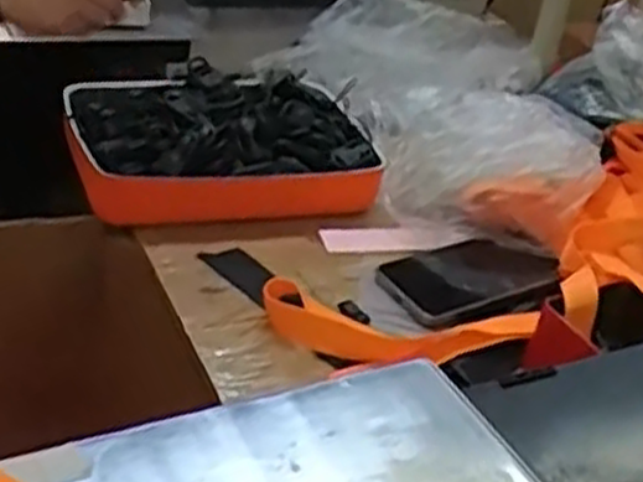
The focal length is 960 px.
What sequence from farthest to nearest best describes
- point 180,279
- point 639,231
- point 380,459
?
point 639,231, point 180,279, point 380,459

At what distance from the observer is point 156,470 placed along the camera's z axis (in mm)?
455

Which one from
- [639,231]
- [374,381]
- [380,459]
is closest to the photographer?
[380,459]

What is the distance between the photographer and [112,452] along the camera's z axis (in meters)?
0.458

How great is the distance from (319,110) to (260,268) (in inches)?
7.25

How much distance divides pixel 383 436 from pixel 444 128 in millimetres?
444

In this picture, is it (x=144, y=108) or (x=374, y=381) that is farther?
(x=144, y=108)

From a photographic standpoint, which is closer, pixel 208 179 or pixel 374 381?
pixel 374 381

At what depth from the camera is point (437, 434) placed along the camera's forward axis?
0.516m

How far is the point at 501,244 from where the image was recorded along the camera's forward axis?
82.8 centimetres

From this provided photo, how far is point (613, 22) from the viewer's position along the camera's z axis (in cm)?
102.2

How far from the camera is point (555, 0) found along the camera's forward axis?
112.9cm

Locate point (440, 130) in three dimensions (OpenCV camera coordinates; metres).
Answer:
(0.110, -0.103, 0.887)

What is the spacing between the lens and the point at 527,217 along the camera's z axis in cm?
82.4

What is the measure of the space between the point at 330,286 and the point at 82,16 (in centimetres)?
30.8

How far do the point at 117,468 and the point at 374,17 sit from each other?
2.457ft

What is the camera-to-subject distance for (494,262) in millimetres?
877

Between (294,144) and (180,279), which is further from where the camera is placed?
(294,144)

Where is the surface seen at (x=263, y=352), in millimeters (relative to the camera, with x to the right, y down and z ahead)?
(-41, 79, 685)

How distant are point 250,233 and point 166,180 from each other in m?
0.089

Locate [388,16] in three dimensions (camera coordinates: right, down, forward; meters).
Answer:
(0.077, -0.257, 1.088)

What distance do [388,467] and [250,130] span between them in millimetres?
422

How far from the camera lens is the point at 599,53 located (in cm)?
103.5
